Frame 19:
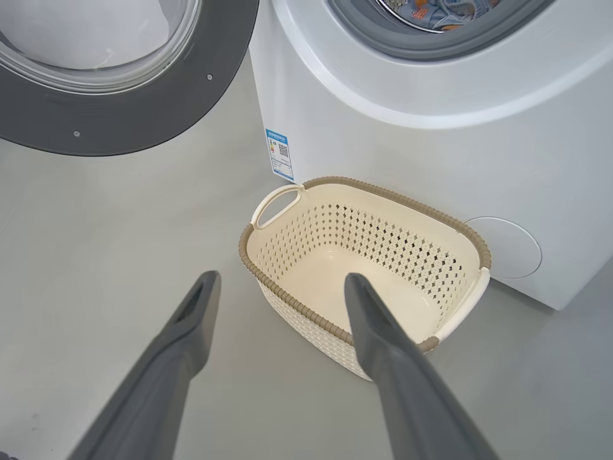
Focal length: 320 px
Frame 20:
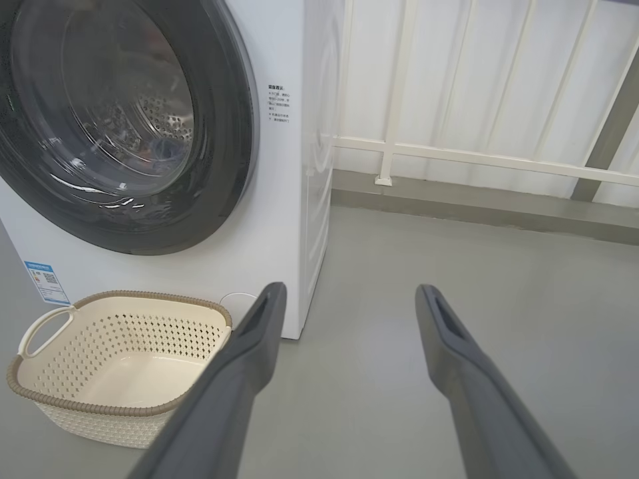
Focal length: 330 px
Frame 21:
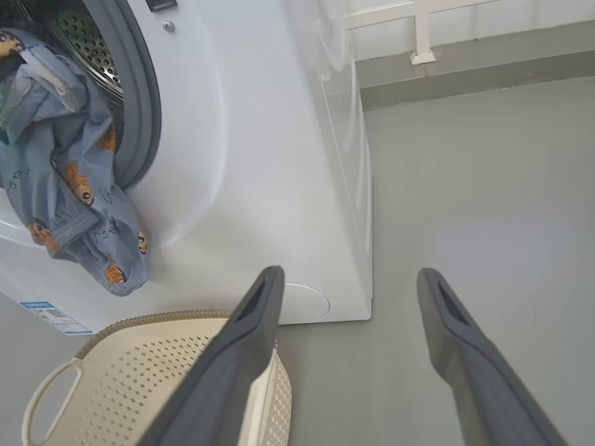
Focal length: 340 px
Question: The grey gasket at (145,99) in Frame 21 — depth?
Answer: 12.1 in

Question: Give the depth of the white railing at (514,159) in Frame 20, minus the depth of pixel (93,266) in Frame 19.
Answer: 24.4 in

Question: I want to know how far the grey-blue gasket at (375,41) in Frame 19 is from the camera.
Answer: 15.7 in

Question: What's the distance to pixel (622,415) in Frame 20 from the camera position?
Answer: 21.3 in

